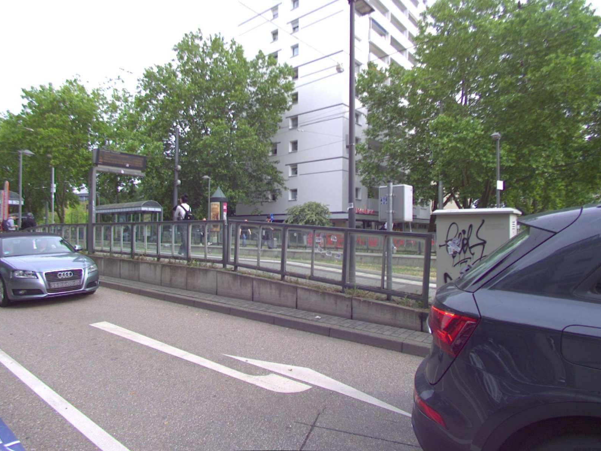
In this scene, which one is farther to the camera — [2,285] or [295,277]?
[2,285]

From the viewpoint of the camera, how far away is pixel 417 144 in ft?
121

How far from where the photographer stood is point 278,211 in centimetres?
4505

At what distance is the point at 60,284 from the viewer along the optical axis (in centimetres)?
727

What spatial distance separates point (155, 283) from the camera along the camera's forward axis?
8556mm

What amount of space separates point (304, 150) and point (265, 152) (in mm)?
6915

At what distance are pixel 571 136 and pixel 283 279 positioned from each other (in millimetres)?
33046

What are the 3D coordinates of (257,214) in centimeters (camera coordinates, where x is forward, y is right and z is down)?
(4713, -543, -134)

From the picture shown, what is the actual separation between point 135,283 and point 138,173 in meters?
4.79

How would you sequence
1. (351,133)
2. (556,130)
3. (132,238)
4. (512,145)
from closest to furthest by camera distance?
1. (351,133)
2. (132,238)
3. (556,130)
4. (512,145)

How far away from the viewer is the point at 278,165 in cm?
4505

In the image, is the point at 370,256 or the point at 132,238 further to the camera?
the point at 370,256

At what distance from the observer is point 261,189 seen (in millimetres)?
39011

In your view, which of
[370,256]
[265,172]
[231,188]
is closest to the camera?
[370,256]

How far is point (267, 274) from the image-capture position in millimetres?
6541

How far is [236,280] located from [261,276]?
0.50 m

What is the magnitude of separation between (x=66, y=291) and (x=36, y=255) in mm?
1089

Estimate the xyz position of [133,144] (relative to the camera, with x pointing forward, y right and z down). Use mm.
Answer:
(34138, -15601, -7376)

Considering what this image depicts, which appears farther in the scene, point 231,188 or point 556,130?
point 231,188

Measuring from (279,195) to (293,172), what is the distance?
5.10 m

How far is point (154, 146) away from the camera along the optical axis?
117 feet

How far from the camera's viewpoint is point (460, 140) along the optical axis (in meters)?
25.1

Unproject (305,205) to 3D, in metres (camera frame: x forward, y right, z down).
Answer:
(34.60, 0.49, -1.80)
